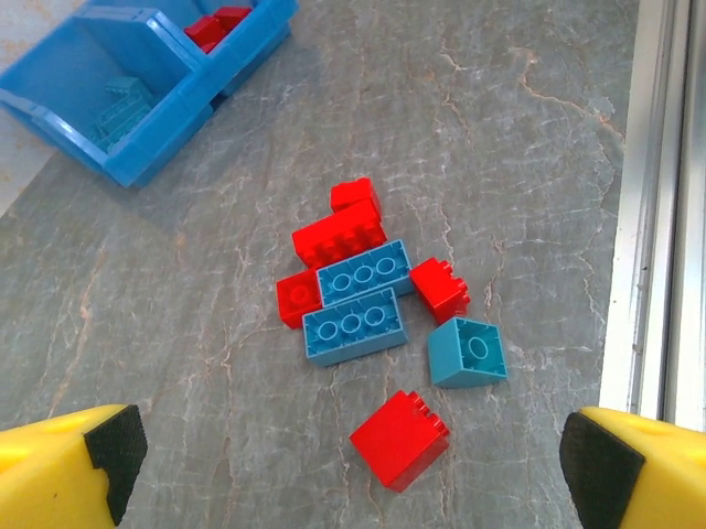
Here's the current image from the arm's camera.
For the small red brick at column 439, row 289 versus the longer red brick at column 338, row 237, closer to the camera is the small red brick.
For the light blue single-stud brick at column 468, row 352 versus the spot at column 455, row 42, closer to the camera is the light blue single-stud brick at column 468, row 352.
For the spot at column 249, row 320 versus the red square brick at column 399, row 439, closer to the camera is the red square brick at column 399, row 439.
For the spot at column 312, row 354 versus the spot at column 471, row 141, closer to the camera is the spot at column 312, row 354.
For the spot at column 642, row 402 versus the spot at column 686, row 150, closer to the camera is the spot at column 642, row 402.
